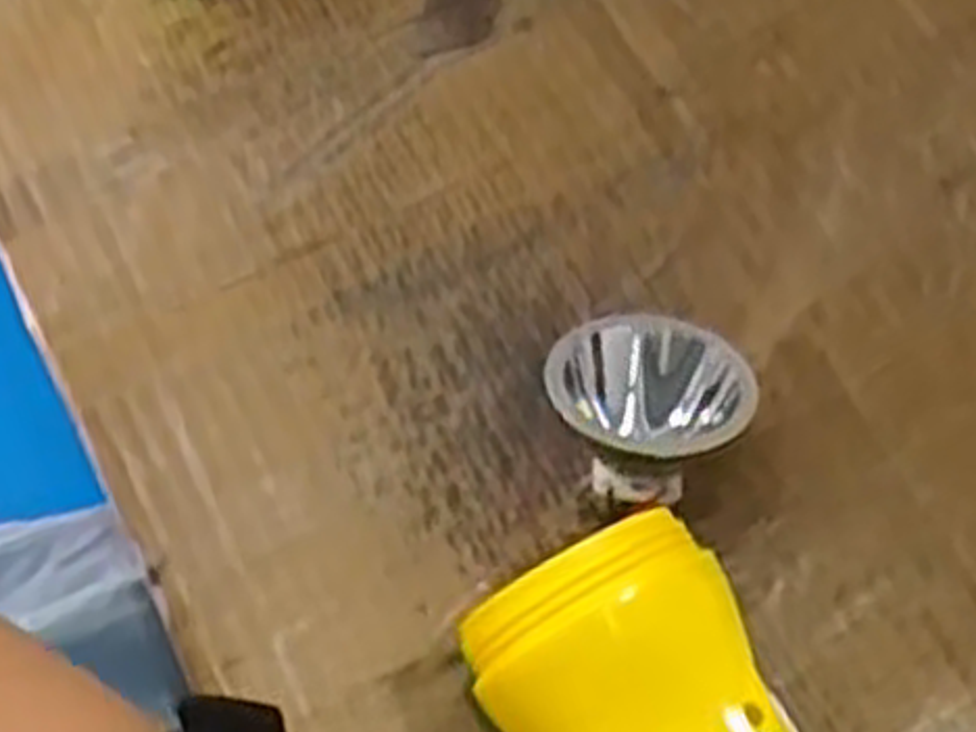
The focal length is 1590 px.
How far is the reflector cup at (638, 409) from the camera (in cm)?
34.8
